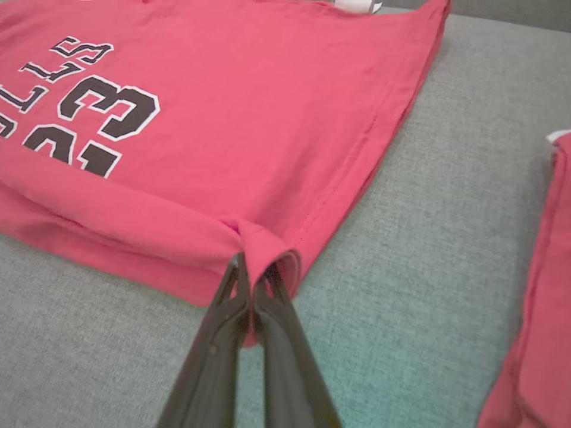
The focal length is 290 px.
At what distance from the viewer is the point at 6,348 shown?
13.4 centimetres

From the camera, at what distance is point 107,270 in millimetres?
146

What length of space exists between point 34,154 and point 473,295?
0.250 metres

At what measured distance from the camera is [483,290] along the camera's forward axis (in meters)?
0.139

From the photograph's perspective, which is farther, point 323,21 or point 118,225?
point 323,21

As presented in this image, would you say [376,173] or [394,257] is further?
[376,173]

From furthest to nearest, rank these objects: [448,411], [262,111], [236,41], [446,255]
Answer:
[236,41], [262,111], [446,255], [448,411]

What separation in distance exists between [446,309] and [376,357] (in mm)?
38

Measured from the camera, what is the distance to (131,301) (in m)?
0.140

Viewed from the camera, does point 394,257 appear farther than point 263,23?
No

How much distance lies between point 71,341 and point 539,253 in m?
0.221

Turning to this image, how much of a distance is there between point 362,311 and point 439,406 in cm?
4.7

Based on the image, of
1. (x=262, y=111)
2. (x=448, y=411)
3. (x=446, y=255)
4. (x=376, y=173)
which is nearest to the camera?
(x=448, y=411)

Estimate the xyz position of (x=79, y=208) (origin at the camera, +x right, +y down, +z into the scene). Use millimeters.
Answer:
(-107, -3, 140)

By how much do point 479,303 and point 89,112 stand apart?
25.2 cm

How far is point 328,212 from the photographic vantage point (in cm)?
15.2

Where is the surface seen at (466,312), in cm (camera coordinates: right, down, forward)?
(7.9, 4.3, 13.5)

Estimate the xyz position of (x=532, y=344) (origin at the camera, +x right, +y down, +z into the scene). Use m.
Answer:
(0.091, 0.048, 0.112)

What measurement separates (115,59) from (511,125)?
0.269m

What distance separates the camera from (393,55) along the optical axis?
0.206 m

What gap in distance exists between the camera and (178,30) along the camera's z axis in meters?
0.239

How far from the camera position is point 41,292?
0.144 m

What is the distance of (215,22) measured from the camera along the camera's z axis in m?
0.243
